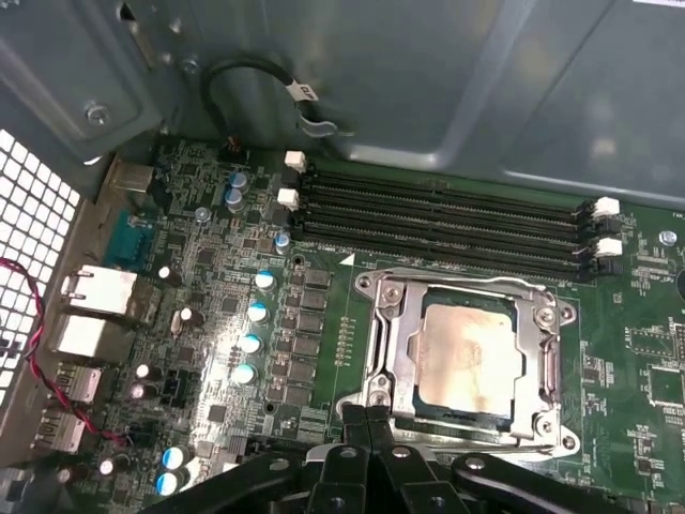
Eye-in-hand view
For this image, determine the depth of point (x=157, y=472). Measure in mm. 168
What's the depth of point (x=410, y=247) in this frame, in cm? 20.1
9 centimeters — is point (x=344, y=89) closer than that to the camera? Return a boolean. false
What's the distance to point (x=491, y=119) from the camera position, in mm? 176
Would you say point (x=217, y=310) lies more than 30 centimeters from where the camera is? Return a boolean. false
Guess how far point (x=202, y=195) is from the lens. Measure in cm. 20.8
